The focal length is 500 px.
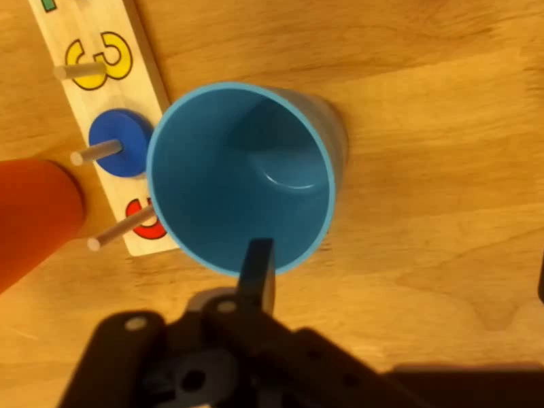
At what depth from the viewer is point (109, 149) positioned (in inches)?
10.77

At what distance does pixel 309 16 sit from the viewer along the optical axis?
0.814ft

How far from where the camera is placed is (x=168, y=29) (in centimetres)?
27.5

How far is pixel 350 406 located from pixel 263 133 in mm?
209

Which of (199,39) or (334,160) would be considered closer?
(334,160)

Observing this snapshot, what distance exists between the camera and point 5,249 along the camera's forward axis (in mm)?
261

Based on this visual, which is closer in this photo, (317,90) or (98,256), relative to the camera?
(317,90)

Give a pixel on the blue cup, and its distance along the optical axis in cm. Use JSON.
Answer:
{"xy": [211, 171], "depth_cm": 24.4}

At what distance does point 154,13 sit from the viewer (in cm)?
27.5

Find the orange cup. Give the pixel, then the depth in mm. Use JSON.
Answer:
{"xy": [32, 213], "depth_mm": 282}

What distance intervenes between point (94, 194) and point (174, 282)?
7.4 centimetres

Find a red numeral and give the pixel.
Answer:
(149,228)

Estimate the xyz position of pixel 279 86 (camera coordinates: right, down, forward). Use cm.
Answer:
(0.4, -6.2, 26.4)

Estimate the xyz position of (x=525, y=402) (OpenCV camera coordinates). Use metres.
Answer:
(0.044, 0.035, 0.083)

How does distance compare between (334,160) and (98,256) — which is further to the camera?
(98,256)

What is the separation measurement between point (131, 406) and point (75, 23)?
24.5 centimetres

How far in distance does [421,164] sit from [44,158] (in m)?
0.232

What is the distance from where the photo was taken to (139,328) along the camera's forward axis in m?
0.107

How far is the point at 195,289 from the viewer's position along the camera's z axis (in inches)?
12.71

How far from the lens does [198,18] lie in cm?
26.7

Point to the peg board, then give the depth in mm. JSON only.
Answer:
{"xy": [87, 83], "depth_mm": 287}
